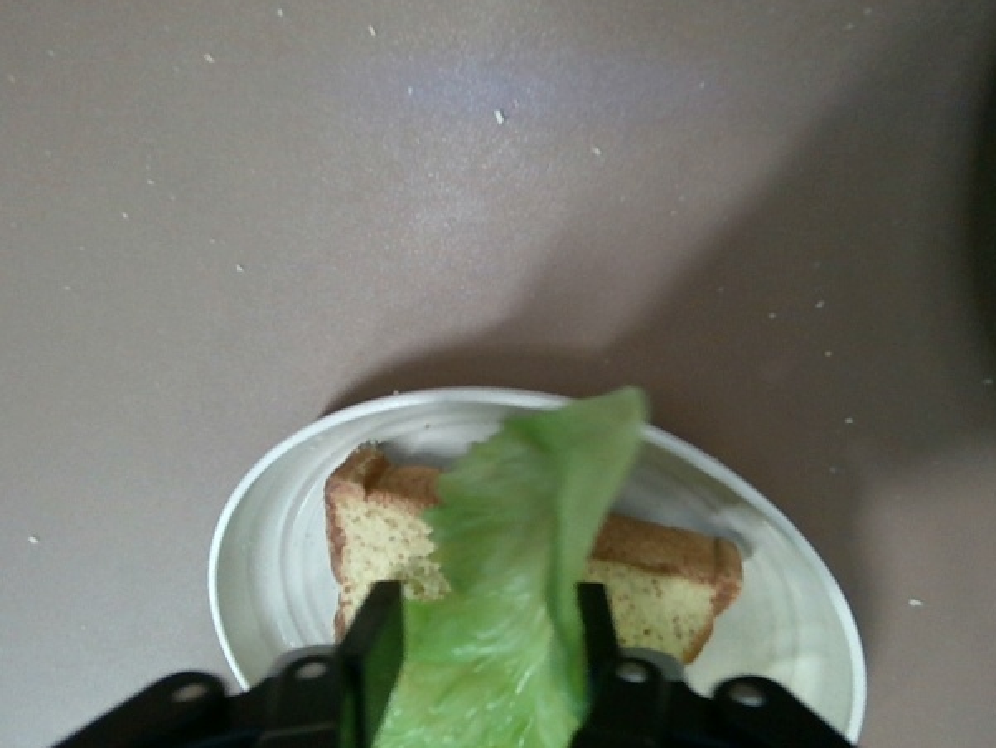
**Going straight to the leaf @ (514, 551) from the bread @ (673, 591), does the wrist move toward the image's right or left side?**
Left.

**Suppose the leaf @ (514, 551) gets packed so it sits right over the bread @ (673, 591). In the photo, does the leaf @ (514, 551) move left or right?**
Right.

